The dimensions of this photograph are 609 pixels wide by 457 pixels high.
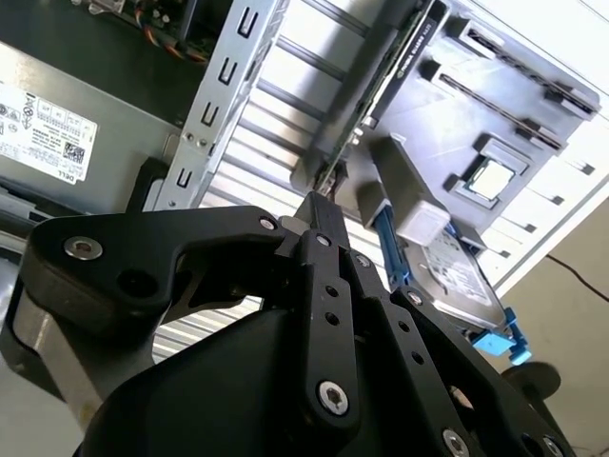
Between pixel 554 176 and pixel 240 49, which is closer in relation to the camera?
pixel 240 49

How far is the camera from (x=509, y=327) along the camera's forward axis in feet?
0.979

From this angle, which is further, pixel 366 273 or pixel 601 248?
pixel 601 248

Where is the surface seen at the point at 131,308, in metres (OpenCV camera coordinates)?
(-0.030, 0.014, 0.065)

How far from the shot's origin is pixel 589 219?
1344 millimetres

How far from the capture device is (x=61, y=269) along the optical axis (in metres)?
0.064

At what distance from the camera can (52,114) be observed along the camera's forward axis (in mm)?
194

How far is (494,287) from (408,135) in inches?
9.38

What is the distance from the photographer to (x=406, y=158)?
31.0cm

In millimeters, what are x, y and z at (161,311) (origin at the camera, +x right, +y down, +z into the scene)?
(-26, 15, 69)

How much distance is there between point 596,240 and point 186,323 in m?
1.546

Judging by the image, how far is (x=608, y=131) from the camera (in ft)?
1.176

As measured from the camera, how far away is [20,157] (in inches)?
8.16

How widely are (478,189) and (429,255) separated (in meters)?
0.100

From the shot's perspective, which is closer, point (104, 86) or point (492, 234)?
point (104, 86)

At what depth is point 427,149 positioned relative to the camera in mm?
358

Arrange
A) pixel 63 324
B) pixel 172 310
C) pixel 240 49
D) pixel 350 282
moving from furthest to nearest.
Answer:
pixel 240 49
pixel 350 282
pixel 172 310
pixel 63 324

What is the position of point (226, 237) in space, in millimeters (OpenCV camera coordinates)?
(-20, 3, 97)

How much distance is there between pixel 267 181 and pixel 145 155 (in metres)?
0.186

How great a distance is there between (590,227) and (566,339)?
0.619 m

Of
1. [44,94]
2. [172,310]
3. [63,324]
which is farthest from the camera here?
[44,94]

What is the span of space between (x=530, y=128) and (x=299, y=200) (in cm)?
22.6

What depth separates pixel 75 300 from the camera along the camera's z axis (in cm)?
6.4
